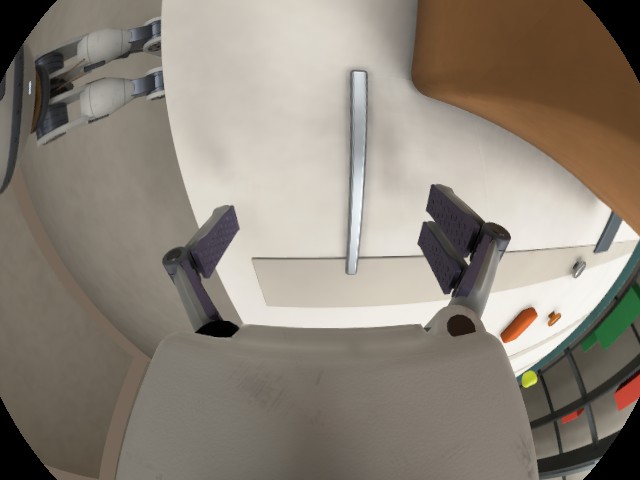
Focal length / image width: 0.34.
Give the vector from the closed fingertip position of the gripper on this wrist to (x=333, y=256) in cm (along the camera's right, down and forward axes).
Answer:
(0.6, 3.1, 7.5)

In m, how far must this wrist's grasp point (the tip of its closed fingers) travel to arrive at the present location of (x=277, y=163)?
0.06

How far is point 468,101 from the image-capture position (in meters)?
0.07

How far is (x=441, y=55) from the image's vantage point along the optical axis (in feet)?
0.21

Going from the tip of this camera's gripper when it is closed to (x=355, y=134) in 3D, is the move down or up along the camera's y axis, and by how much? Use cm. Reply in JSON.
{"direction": "up", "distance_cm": 5.6}

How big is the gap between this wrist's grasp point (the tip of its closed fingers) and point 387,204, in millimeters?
65

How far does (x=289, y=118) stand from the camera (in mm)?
132

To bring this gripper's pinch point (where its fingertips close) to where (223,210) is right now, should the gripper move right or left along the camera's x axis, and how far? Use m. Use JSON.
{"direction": "left", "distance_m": 0.064}

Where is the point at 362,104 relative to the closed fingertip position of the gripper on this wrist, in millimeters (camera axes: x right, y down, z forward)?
(21, -73, -10)

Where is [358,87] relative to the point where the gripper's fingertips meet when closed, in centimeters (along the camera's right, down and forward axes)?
(1.8, -8.3, -1.7)

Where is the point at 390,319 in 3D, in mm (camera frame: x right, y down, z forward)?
(97, 109, 271)

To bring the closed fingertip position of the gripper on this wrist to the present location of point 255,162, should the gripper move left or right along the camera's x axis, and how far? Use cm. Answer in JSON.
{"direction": "left", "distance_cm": 5.6}

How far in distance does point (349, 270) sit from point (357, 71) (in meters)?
0.17

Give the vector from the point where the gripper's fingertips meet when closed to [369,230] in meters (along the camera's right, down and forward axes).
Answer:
(0.037, 0.007, 0.056)

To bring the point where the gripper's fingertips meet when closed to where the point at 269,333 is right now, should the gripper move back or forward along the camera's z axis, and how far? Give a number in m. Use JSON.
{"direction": "back", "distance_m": 0.085}

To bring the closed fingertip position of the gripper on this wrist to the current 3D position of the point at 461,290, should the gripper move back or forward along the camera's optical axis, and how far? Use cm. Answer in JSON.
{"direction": "back", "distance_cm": 7.8}

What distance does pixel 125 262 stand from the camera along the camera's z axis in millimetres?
1371

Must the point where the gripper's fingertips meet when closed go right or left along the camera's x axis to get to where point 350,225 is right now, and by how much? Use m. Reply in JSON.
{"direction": "right", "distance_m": 0.019}
